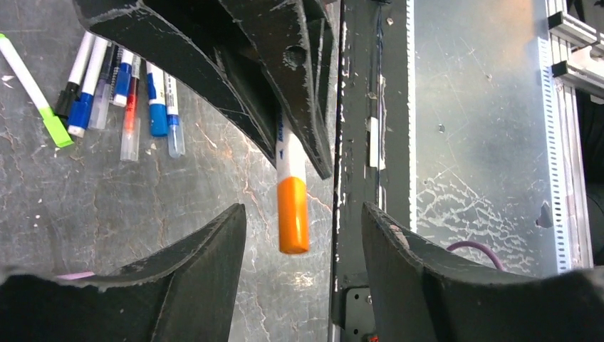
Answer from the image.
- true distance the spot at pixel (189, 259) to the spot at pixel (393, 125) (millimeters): 398
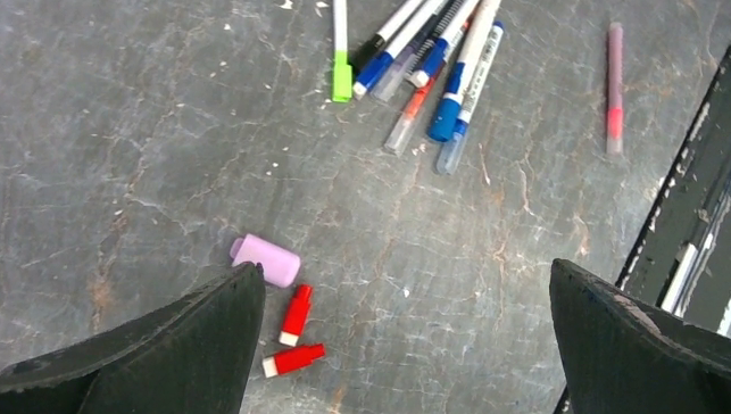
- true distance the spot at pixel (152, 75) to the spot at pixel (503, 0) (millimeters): 277
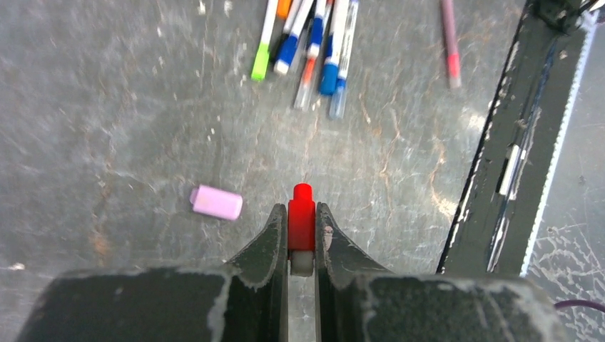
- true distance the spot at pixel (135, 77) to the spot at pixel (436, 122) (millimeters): 321
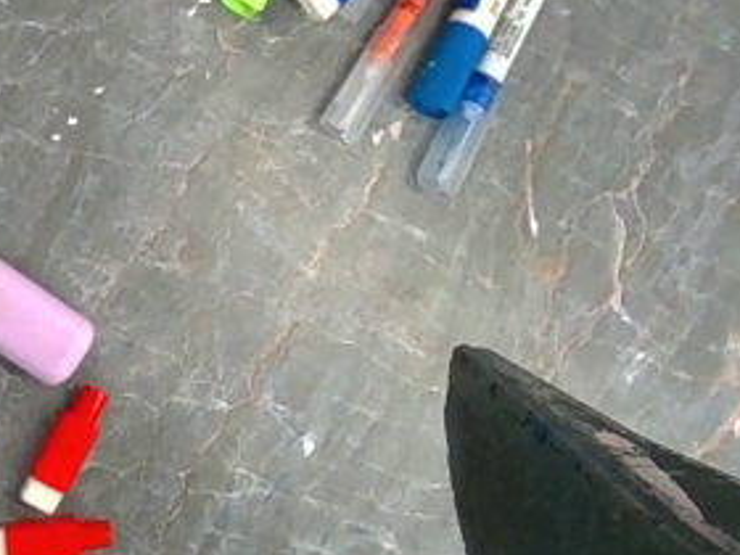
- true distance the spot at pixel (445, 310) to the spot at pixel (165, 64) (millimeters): 127
